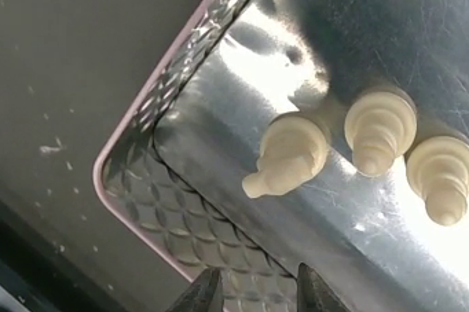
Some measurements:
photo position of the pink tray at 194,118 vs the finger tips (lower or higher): Higher.
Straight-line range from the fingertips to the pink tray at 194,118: 8 centimetres.
